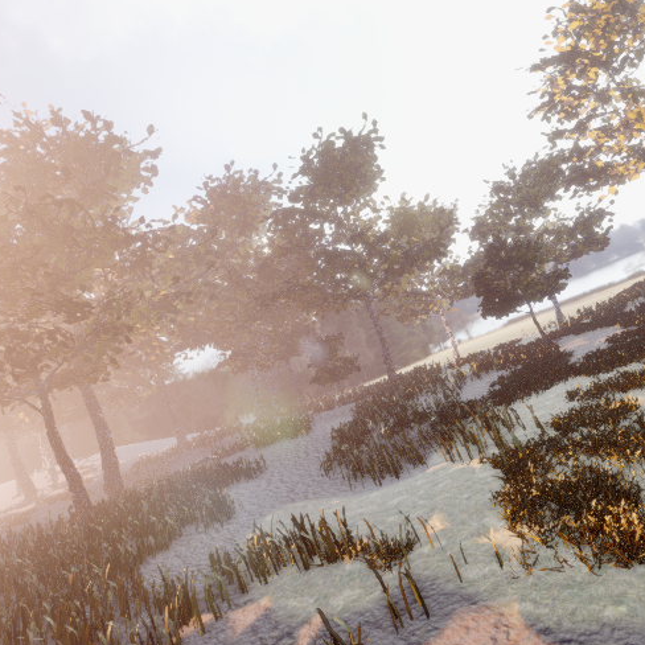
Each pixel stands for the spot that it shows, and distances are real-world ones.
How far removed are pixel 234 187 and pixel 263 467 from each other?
140 feet

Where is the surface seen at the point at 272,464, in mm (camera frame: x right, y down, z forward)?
(-3360, 9769, 29653)

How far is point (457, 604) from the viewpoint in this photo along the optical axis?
25.8 feet

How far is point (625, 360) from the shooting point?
18.6 m

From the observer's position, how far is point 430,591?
28.1 ft

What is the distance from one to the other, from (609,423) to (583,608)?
7.93 m

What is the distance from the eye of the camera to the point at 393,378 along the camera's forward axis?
44.9m

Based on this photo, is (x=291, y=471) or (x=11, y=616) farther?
(x=291, y=471)

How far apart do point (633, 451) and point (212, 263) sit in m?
36.8

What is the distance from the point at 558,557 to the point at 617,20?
5368 cm

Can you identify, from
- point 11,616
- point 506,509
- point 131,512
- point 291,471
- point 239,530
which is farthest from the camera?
point 291,471

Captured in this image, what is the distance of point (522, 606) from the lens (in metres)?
7.15

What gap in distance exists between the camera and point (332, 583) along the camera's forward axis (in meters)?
10.5

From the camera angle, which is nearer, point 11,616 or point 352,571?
point 352,571

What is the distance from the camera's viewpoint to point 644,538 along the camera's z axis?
715cm

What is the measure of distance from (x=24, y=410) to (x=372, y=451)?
45.8 m

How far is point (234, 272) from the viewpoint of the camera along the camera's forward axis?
165 feet

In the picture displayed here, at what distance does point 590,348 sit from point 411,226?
19.7 metres

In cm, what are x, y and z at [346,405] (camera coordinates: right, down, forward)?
(282, 920, 4755)

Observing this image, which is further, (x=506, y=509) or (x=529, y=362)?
(x=529, y=362)

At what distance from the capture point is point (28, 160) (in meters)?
34.5

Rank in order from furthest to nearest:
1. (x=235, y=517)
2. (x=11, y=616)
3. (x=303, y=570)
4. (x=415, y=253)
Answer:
(x=415, y=253), (x=235, y=517), (x=11, y=616), (x=303, y=570)

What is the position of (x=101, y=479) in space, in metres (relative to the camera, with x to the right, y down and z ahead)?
(-27.43, 19.42, 54.46)
